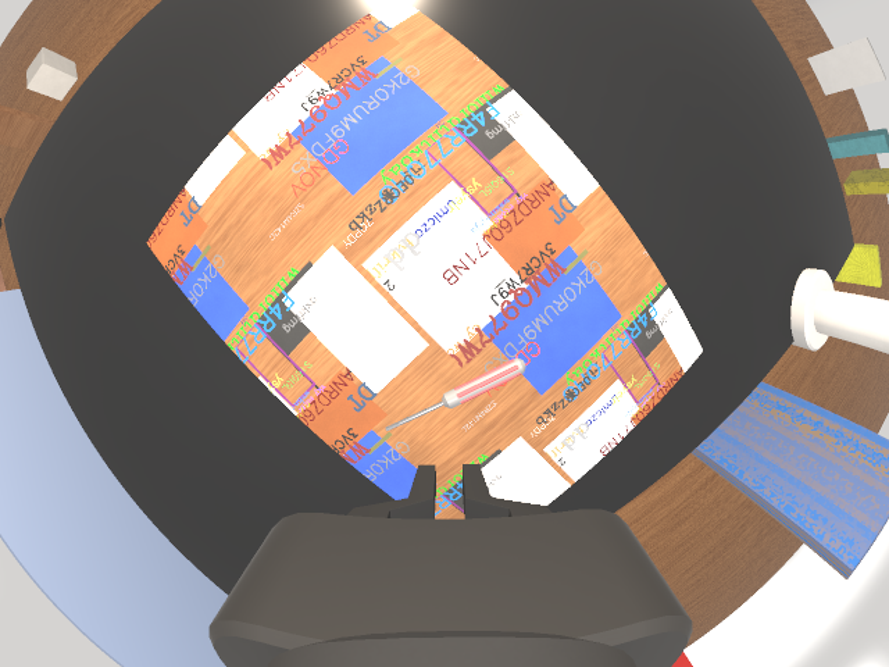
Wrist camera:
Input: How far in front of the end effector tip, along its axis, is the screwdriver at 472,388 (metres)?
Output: 0.086 metres or so.
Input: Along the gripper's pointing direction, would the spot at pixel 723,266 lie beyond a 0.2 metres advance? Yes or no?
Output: no
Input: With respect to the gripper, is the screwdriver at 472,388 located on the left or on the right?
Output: That's right.
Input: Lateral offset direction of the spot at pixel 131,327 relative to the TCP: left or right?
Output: Left!
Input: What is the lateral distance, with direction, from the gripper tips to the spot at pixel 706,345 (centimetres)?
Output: Roughly 21.6 centimetres to the right for the spot at pixel 706,345.
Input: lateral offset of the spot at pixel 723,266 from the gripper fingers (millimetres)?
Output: Probably 229 millimetres to the right.
